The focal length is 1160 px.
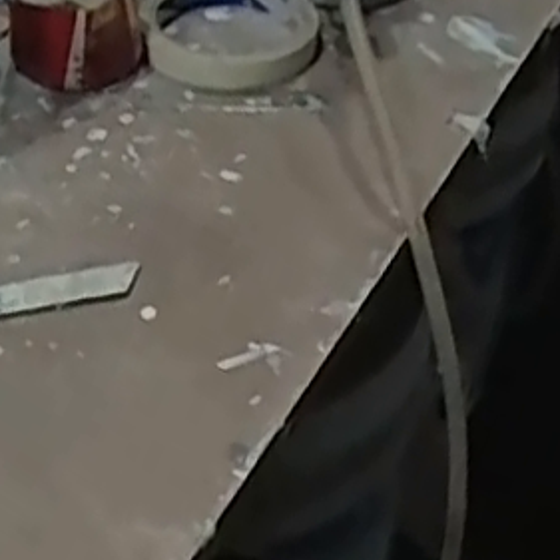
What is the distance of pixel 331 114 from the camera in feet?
1.882

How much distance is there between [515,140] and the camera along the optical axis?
1035mm

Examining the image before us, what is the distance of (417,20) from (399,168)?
0.153 m

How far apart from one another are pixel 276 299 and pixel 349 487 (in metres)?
0.313

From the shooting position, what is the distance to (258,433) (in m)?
0.421

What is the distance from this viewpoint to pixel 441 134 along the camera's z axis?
1.853 ft

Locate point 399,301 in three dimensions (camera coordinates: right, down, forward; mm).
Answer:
(64, 12, 640)

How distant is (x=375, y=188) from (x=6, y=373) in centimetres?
19.2

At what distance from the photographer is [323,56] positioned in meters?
0.632

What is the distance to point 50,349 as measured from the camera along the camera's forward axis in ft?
1.453

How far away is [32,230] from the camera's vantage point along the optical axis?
19.40 inches

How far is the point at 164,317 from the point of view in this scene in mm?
463

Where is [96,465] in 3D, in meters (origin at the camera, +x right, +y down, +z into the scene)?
(-0.065, 0.065, 0.407)

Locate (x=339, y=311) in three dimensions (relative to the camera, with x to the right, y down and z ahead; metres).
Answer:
(0.024, 0.013, 0.470)

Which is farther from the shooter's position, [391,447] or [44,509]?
[391,447]

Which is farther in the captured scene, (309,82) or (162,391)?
(309,82)

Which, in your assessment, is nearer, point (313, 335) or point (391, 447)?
point (313, 335)

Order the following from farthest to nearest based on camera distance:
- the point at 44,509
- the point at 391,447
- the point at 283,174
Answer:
the point at 391,447 → the point at 283,174 → the point at 44,509

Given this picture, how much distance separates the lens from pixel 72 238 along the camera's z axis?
494 mm

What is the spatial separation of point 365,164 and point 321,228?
0.043m

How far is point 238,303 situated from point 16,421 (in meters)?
0.105

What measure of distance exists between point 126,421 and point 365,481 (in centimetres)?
36.9

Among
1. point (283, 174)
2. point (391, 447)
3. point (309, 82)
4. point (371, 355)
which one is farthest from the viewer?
point (391, 447)
